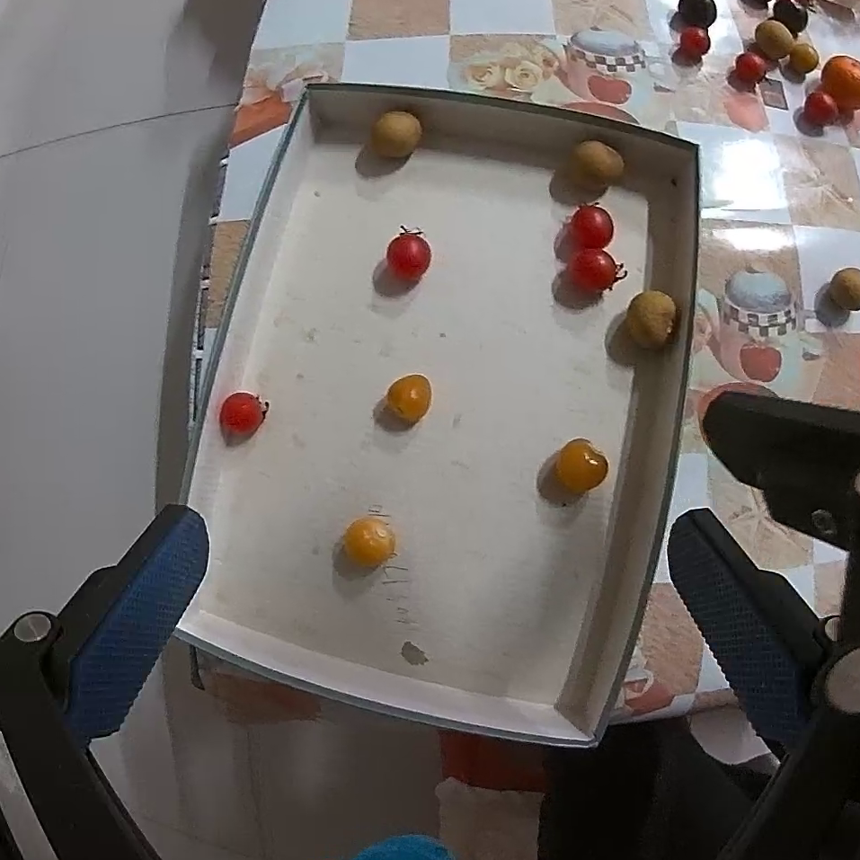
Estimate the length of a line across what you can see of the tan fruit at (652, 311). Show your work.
Real size ~ 2.6 cm
Endpoints: (641, 345), (659, 292)
Size in pixels = sqrt((659 - 641)**2 + (345 - 292)**2) = 56 px
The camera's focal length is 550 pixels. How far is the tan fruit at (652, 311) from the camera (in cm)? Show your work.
Distance = focal length * real size / size in pixels = 550 * 2.6 / 56 = 25.5 cm
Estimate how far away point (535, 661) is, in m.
0.233
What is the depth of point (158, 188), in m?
0.960
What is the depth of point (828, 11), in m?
0.294
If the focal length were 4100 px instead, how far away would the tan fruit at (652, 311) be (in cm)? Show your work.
Distance = focal length * real size / size in pixels = 4100 * 2.6 / 56 = 190.4 cm
